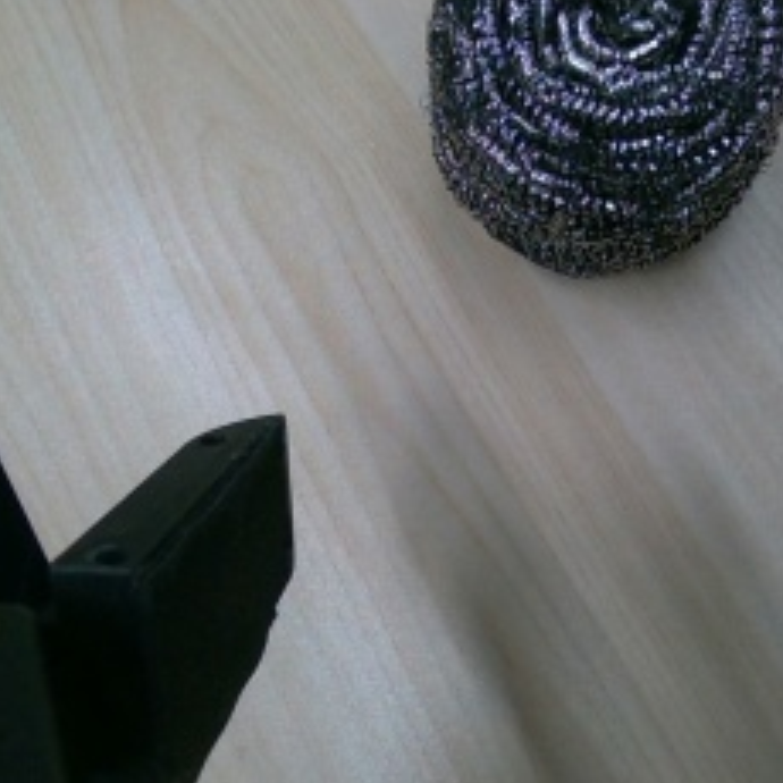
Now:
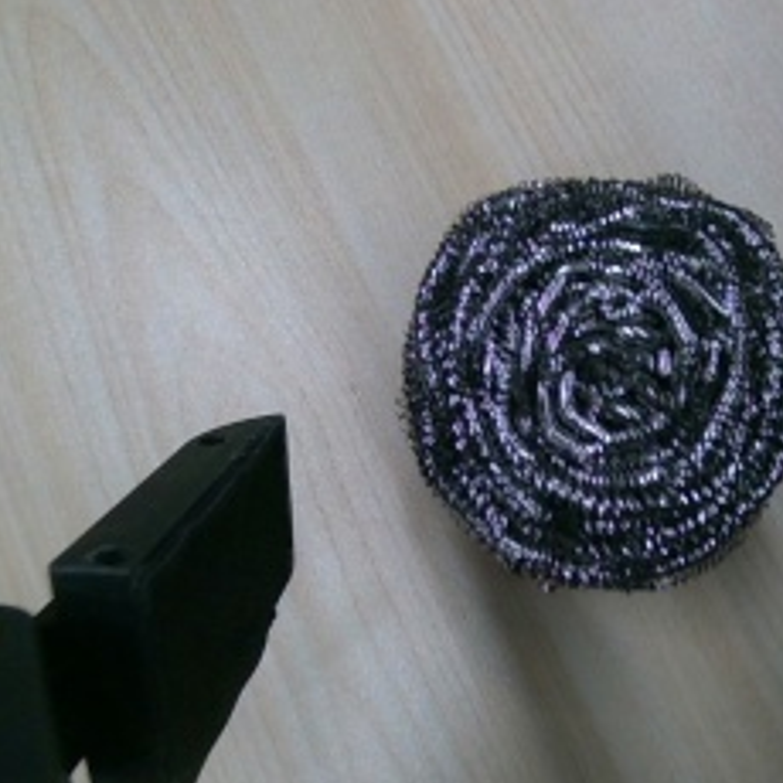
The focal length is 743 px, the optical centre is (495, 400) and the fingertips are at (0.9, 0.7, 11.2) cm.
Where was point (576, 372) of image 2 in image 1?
[592, 6]
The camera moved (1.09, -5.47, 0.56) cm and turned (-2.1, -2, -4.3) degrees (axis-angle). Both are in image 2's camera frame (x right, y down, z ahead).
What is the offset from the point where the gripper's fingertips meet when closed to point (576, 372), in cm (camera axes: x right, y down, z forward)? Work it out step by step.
Same point in image 1: (592, 6)
Lens distortion: small
With the camera's turn undone = (592, 6) rotated by (2.1, 2, 4.3) degrees = (652, -22)
Disparity in y = -22 - 372 = -394 px
Pixels from centre = -22 - 400 = -422 px
Depth = (focal length * move down - pixels from centre * move ahead) / disparity = (743 * (-5.47) - (-422) * 0.56) / (-394) = (-4064.21 - (-236.32)) / (-394) = -3827.89 / (-394) = 9.7 cm
Right of the camera = (x - centre x) * depth / focal length = (576 - 495) * 9.7 / 743 = 1.1 cm
Down from the camera = (y - centre y) * depth / focal length = (372 - 400) * 9.7 / 743 = -0.4 cm
From the fingertips = (right, down, depth) - fingertips = (1.1, -0.4, 9.7) - (0.9, 0.7, 11.2) = (0.2, -1.1, -1.5) cm
Between the fingers? maybe
